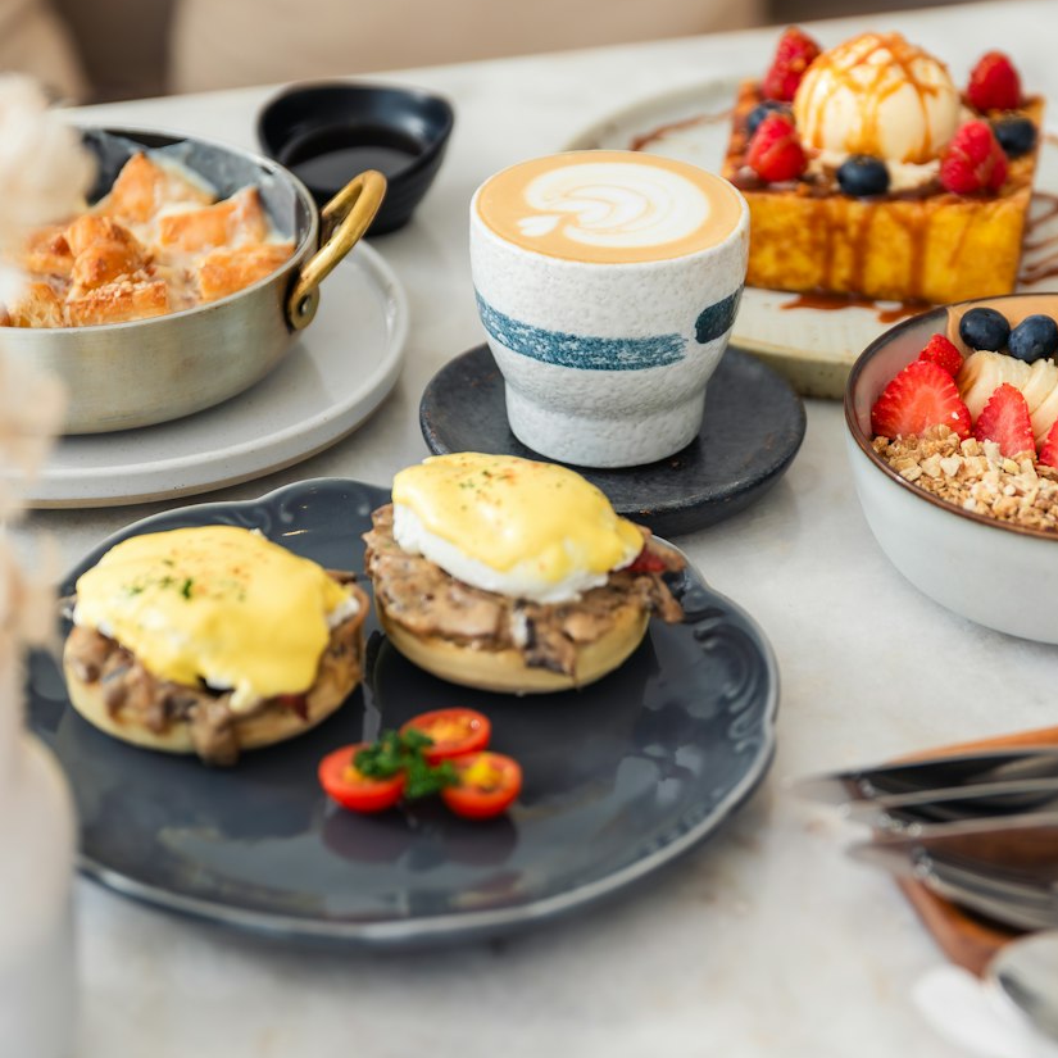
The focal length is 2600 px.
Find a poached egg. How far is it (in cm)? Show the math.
Location: (213, 609)
Edges: (76, 584), (328, 631)
Span in pixels = √((328 − 76)² + (631 − 584)²) = 256 px
Physical span ≈ 7.5 cm
Depth = focal length × physical span / span in pixels = 2600 × 7.5 / 256 = 76.2 cm
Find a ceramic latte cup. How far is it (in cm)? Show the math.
Location: (607, 300)
Edges: (603, 463), (609, 153)
Span in pixels = √((609 − 603)² + (463 − 153)²) = 310 px
Physical span ≈ 10.6 cm
Depth = focal length × physical span / span in pixels = 2600 × 10.6 / 310 = 88.9 cm
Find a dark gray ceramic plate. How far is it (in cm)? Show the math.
Location: (427, 864)
Edges: (81, 807), (773, 749)
Span in pixels = √((773 − 81)² + (807 − 749)²) = 694 px
Physical span ≈ 19.9 cm
Depth = focal length × physical span / span in pixels = 2600 × 19.9 / 694 = 74.6 cm
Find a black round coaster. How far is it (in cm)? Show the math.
Location: (659, 487)
Edges: (418, 417), (790, 455)
Span in pixels = √((790 − 418)² + (455 − 417)²) = 374 px
Physical span ≈ 13.3 cm
Depth = focal length × physical span / span in pixels = 2600 × 13.3 / 374 = 92.5 cm
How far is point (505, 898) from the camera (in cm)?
71.2
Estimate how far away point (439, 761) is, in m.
0.749
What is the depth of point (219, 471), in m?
0.900
